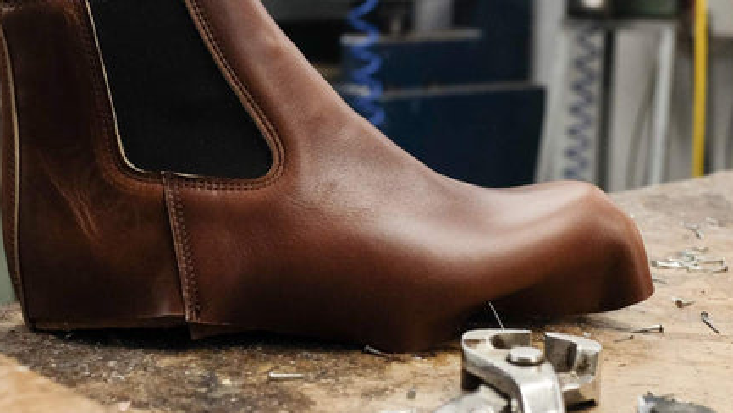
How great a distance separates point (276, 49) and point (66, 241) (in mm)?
177

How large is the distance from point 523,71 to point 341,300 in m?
3.02

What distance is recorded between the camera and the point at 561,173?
3.38 metres

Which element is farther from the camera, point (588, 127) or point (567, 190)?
point (588, 127)

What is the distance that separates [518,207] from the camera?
0.67m

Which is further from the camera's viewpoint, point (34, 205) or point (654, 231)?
point (654, 231)

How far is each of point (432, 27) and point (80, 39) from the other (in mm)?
2845

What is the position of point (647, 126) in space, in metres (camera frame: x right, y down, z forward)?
(0.94, -0.27, 3.34)

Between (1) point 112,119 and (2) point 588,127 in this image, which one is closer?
(1) point 112,119

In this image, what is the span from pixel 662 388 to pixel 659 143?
7.84 ft

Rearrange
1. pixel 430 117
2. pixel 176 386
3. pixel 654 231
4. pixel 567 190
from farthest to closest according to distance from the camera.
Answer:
pixel 430 117
pixel 654 231
pixel 567 190
pixel 176 386

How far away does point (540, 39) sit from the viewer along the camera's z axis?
3570 mm

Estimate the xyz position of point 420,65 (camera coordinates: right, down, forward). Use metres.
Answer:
(0.17, -0.44, 3.10)

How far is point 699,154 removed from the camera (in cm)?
292

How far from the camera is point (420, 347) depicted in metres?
0.63

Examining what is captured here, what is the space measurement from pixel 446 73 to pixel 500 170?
388 mm

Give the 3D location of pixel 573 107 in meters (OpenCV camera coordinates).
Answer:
(0.72, -0.35, 3.49)

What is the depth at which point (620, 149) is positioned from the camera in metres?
3.43

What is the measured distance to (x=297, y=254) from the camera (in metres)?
0.60

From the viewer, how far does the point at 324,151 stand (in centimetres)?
62

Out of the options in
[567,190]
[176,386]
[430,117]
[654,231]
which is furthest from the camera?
[430,117]

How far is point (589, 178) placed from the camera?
137 inches

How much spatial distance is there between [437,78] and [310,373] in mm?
2645
